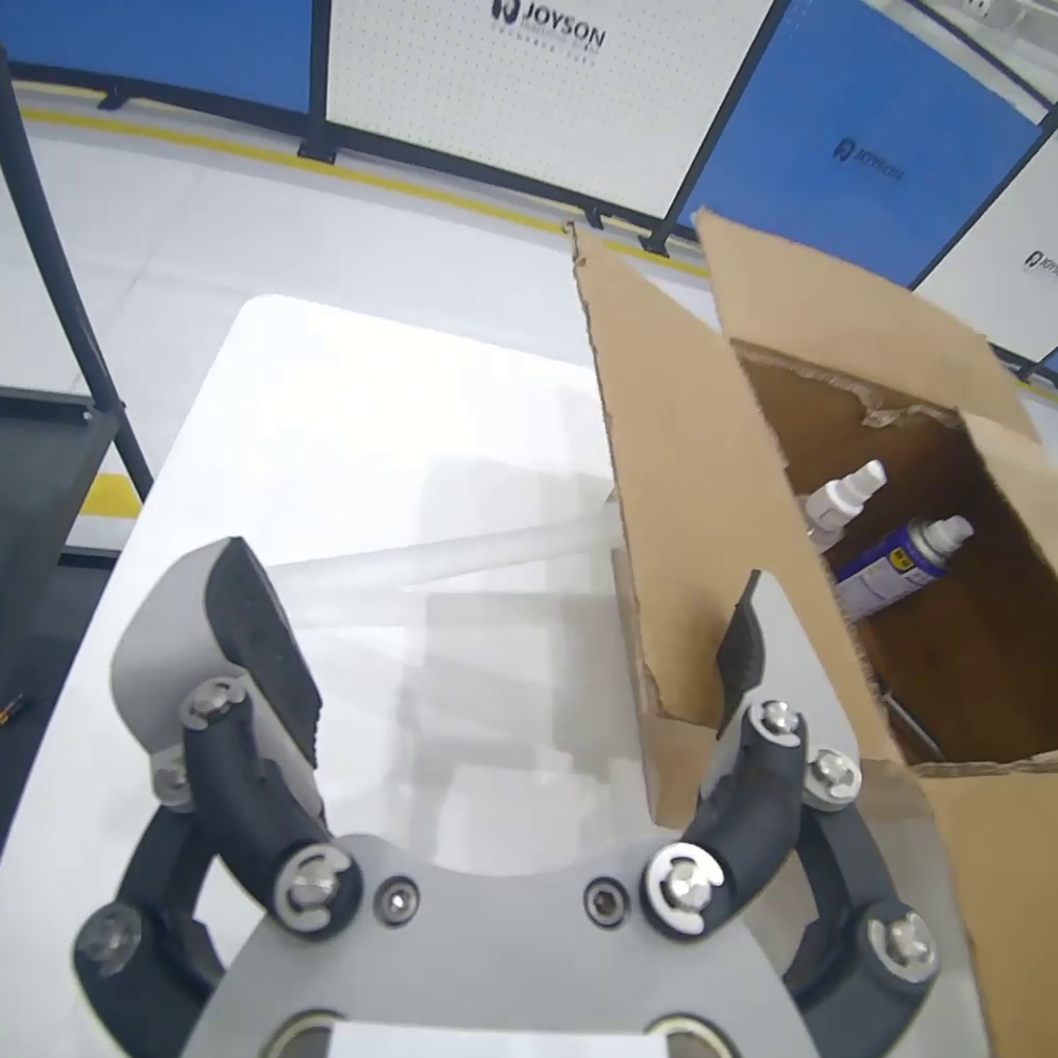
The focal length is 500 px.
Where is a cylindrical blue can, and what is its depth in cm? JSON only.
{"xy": [893, 562], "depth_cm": 34.8}
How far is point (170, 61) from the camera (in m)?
1.563
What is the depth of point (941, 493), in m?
0.364
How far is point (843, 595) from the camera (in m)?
0.387
